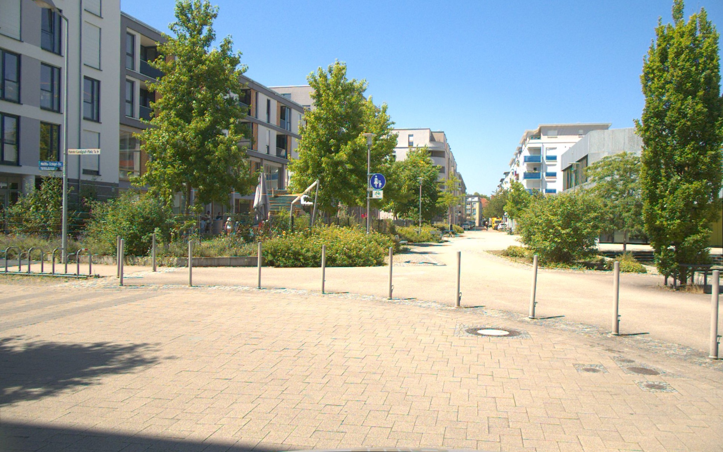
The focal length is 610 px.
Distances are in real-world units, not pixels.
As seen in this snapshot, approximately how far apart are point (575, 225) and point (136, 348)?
17.3 meters

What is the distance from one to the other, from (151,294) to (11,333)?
3957 millimetres

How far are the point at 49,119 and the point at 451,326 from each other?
2864 cm

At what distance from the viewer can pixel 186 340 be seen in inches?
304

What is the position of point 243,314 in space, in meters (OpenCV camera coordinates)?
(-2.01, 1.42, 9.80)

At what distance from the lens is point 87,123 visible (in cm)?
3272

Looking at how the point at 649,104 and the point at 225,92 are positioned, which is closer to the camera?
the point at 649,104

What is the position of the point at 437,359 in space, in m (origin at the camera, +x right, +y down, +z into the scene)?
(0.78, 1.45, 6.74)

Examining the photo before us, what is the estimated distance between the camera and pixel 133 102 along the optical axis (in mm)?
38738

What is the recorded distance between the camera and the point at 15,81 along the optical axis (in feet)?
96.8

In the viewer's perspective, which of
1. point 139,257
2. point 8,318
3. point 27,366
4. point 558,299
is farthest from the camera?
point 139,257

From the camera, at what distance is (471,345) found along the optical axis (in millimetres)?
7497

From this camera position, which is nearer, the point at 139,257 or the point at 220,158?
the point at 139,257

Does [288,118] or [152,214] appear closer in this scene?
[152,214]

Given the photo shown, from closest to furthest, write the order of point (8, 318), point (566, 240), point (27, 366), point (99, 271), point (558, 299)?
point (27, 366) < point (8, 318) < point (558, 299) < point (99, 271) < point (566, 240)

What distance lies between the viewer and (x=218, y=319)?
9335mm

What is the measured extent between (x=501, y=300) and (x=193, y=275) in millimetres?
7988

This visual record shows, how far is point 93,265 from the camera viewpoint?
17.9 meters

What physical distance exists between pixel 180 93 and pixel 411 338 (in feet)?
56.4

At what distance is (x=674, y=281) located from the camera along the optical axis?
54.8 feet

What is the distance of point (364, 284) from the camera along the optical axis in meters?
14.0

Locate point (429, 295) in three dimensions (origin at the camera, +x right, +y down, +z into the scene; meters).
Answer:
(1.25, 1.41, 12.24)

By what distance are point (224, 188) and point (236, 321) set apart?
12735 millimetres
